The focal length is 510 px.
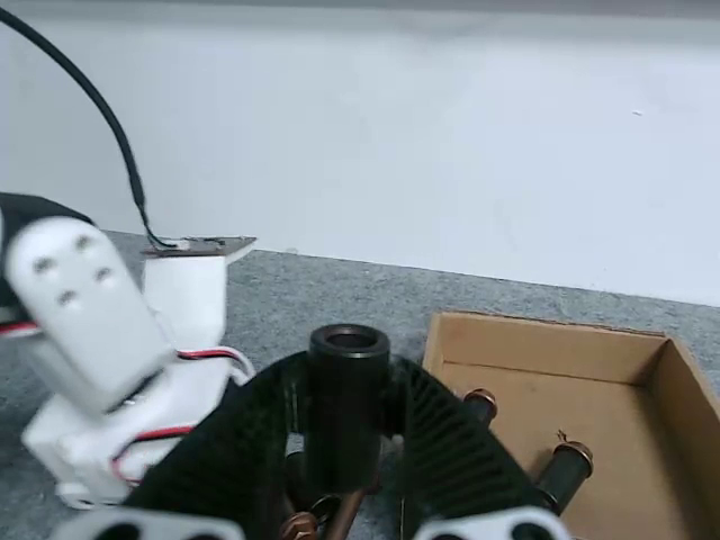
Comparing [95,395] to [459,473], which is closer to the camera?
[459,473]

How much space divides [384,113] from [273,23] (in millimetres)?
110

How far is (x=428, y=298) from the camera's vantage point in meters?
0.43

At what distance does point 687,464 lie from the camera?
0.27 m

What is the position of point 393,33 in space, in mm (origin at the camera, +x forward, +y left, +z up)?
(387, -16, 180)

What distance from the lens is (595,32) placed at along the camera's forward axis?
0.36m

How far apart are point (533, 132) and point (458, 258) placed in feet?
0.41

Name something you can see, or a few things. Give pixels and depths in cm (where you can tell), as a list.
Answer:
- pale wall (449,134): 41.4 cm
- upright black sleeve (345,343)

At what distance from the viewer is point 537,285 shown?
0.46m

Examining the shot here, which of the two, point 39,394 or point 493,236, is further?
point 493,236

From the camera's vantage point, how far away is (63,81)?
45.7 centimetres

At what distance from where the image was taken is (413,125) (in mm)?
417

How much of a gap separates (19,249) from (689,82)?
1.358 ft

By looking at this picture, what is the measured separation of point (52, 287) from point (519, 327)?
0.862ft

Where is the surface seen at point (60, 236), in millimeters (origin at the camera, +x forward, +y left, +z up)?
(138, 84, 9)

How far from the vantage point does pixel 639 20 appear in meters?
0.35

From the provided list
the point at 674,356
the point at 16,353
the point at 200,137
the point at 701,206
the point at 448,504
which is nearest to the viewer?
the point at 448,504

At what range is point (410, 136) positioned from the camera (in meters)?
0.42
